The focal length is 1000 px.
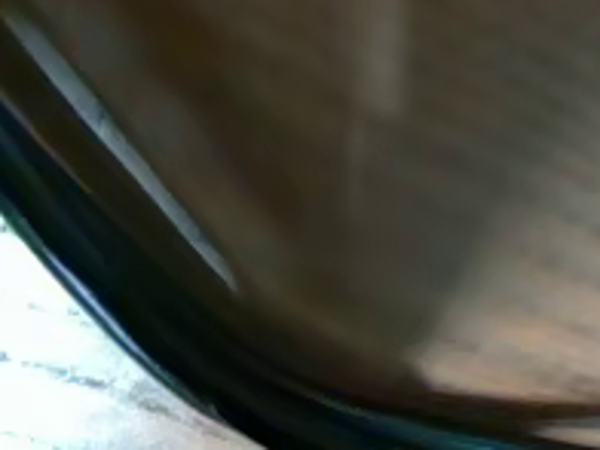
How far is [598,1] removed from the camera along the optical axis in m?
0.083

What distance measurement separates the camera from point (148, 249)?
0.091 meters

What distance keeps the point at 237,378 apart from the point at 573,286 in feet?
0.117

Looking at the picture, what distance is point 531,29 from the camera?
0.083 metres

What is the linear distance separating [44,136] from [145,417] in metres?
0.036

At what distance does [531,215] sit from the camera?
0.315ft

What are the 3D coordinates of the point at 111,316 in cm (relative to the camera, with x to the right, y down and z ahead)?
(-1.7, 0.8, 9.4)

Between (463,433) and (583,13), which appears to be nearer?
(583,13)

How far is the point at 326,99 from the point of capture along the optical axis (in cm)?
8.4

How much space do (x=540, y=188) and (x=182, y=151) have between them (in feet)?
0.112

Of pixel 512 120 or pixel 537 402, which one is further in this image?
pixel 537 402

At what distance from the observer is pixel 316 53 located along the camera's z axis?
0.082m

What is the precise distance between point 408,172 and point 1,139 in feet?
0.116

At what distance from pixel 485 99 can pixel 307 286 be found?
0.083 feet

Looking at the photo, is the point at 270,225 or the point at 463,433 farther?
the point at 463,433

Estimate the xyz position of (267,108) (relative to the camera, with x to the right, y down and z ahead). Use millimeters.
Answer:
(-3, -10, 84)

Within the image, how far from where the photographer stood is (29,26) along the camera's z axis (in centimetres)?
7.6

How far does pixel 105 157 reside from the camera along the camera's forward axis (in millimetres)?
85

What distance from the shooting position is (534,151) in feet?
0.299

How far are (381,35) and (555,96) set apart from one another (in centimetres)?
1.8

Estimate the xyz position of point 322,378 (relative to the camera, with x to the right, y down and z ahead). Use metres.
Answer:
(0.002, 0.016, 0.105)
